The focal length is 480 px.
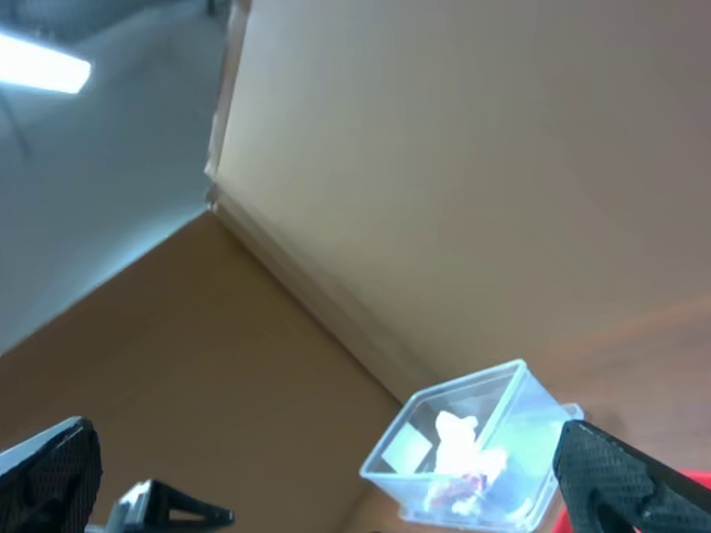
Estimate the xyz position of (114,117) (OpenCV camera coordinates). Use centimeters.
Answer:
(-131.1, -81.1, 253.0)

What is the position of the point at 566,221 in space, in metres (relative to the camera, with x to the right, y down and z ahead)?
(0.287, -0.062, 0.670)

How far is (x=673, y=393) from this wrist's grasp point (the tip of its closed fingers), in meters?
0.565

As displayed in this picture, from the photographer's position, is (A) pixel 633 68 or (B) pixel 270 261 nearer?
(A) pixel 633 68

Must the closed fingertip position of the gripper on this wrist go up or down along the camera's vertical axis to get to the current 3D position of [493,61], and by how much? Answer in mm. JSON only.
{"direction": "up", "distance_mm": 281}

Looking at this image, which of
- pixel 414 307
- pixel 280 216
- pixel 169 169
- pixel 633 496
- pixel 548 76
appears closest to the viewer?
pixel 633 496

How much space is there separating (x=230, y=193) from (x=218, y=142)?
15.4 cm

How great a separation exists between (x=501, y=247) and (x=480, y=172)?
0.453ft

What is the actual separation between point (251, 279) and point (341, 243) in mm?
256

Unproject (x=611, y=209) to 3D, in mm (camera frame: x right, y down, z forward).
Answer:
(321, -72, 620)

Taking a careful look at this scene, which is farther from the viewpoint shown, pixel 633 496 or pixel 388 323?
pixel 388 323

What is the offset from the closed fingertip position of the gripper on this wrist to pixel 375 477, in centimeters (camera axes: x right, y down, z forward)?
(3.5, 28.5, 63.5)

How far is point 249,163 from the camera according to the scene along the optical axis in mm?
1054

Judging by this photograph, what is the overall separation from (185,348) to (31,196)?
5.819 ft

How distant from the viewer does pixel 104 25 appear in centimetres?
219.3

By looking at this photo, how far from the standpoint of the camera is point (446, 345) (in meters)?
1.051

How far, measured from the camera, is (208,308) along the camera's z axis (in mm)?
1077

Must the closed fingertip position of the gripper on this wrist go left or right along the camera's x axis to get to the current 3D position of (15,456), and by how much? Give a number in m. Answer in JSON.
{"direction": "left", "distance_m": 0.046}

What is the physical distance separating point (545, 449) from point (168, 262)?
0.864 meters

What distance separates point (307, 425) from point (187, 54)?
2.558 meters

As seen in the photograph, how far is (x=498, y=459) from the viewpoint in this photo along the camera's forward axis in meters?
0.631

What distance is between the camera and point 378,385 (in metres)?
1.127

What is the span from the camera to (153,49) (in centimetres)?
259.9

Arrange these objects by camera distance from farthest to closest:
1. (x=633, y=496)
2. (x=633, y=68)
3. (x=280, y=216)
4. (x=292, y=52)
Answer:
(x=280, y=216) → (x=292, y=52) → (x=633, y=68) → (x=633, y=496)

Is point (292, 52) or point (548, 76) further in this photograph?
point (292, 52)

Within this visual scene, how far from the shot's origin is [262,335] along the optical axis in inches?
42.99

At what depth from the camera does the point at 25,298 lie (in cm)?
205.9
